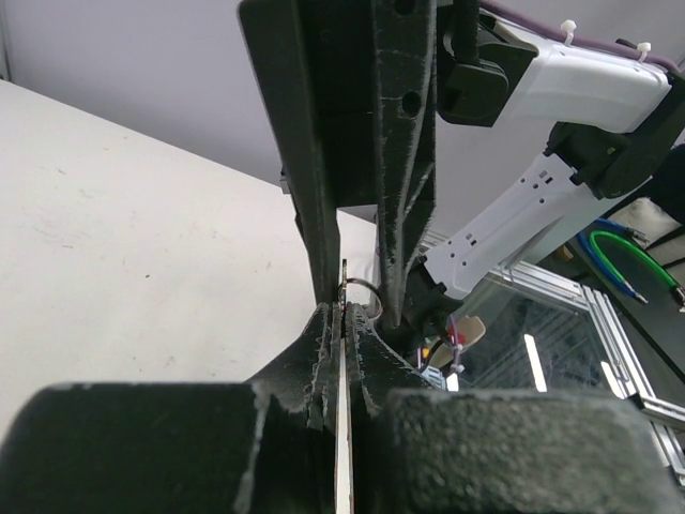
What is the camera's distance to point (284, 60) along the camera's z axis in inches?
5.69

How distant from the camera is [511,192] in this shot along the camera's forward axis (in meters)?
0.48

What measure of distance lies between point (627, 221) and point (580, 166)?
4.336ft

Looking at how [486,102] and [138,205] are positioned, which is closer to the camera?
[486,102]

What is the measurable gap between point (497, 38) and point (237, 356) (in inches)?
16.75

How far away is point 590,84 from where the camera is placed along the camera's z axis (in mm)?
327

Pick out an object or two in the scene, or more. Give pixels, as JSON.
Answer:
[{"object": "key", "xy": [343, 429]}]

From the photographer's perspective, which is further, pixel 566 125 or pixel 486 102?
pixel 566 125

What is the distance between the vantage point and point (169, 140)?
79.6cm

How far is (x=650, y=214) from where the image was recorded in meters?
1.46

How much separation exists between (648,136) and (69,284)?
63.3 cm

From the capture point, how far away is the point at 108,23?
66.6 cm

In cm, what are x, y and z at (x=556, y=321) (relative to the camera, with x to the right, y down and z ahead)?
(42.6, 12.1, 83.5)

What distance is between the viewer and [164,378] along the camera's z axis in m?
0.46

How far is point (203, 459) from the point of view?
0.098ft

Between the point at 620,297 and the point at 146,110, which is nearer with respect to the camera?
the point at 146,110

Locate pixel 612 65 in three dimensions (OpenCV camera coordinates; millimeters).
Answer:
(213, -155, 328)

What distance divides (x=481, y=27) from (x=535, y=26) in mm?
69
